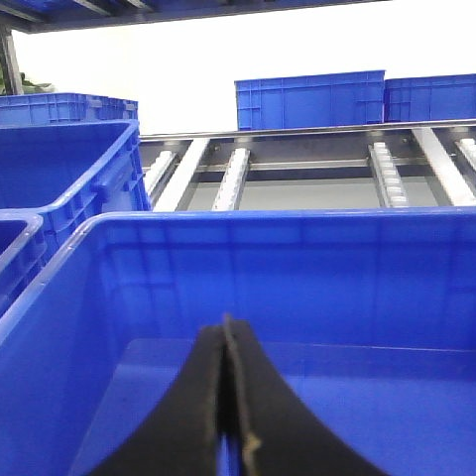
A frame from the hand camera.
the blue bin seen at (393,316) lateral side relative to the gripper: right
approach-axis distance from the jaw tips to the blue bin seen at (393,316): 13 in
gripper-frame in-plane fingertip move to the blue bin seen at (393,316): 7 in to the right and 7 in down
